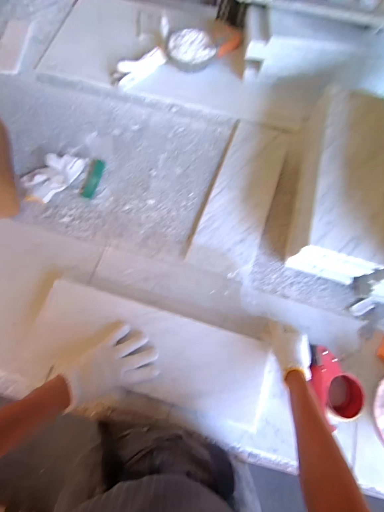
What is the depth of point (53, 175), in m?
0.601
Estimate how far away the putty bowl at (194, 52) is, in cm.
77.5
